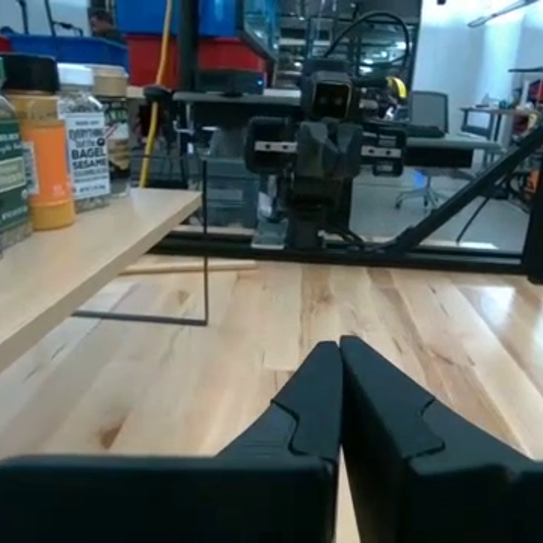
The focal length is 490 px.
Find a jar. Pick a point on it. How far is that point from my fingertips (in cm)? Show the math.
Where the fingertips would meet: pixel (343, 362), depth ≈ 11.0 cm
Jar: pixel (30, 88), depth ≈ 31.6 cm
Forward = object depth - fingertip depth = 31.6 - 11.0 = 20.6 cm
Right of the fingertips ≈ -18.5 cm
Down from the fingertips ≈ -14.2 cm
Total distance = √(forward² + right² + down²) = √(20.6² + (-18.5)² + (-14.2)²) = 31.1 cm
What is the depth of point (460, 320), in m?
0.562
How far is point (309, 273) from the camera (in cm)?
66.9
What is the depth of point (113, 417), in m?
0.368
